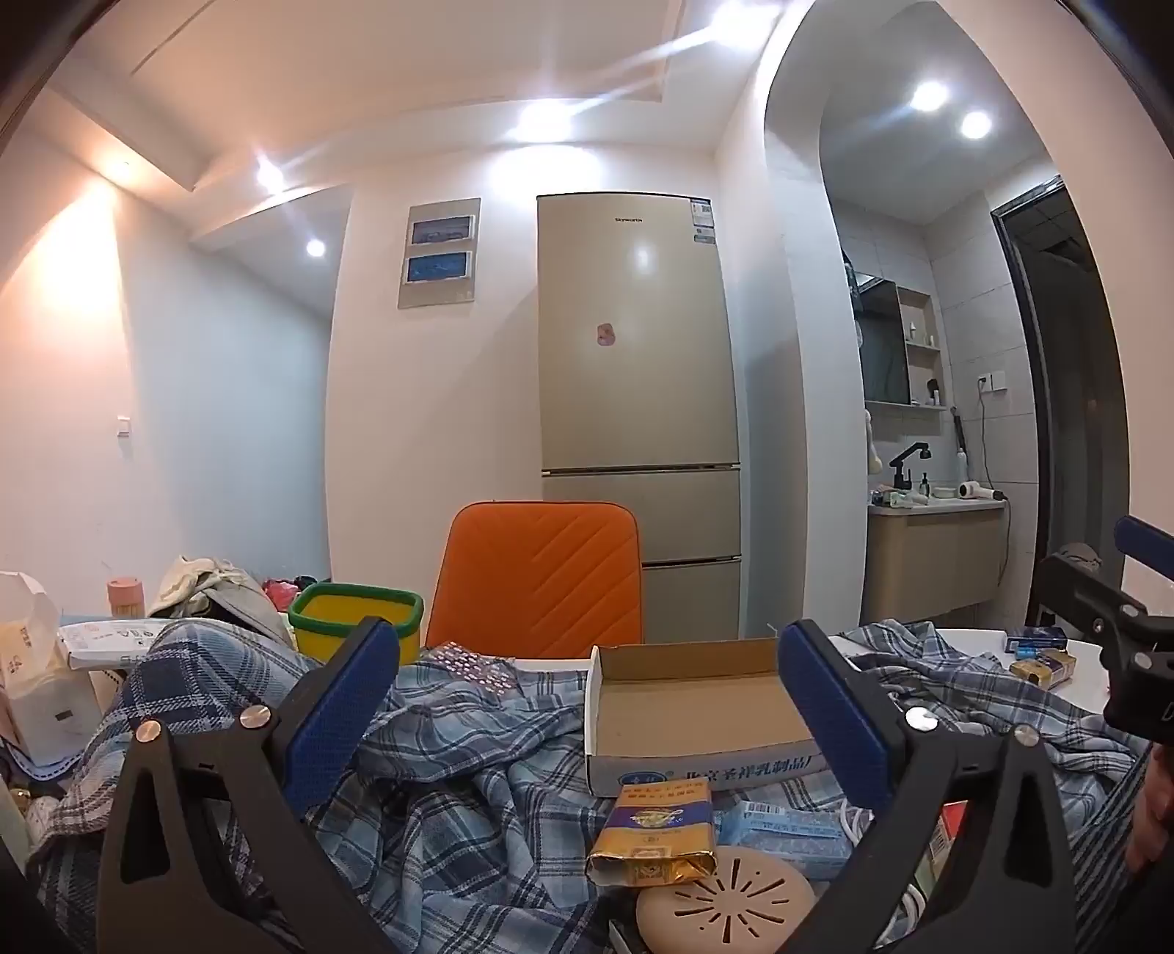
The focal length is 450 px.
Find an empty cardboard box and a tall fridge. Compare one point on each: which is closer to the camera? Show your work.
Empty cardboard box: pixel (690, 705), depth ≈ 37.7 cm
Tall fridge: pixel (639, 412), depth ≈ 112.9 cm
Depths: 37.7 < 112.9
Closer to the camera: empty cardboard box
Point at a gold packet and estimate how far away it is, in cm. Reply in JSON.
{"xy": [654, 830], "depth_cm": 16.7}
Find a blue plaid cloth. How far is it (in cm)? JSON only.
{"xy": [456, 771], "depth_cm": 23.5}
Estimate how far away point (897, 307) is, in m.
1.58
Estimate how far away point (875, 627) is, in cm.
48.4
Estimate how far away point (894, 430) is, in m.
1.66
